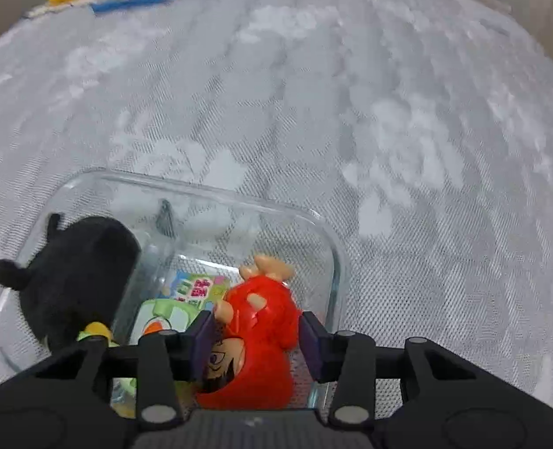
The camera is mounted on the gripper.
Estimate depth: the surface at (400,43). Use centimeters. No need to be exact. Don't use digits.
Forty-three centimetres.
Along the optical axis, what's the offset from the black plush toy at (77,279) to the surface at (191,17) (centimeters)? No need to be exact. Don't use digits.
Twenty-eight centimetres.
How much distance lies between the surface at (39,13) and the black plush toy at (77,279), point to point (centimeters)? No need to be exact. Don't use digits.
Seventy-two centimetres.
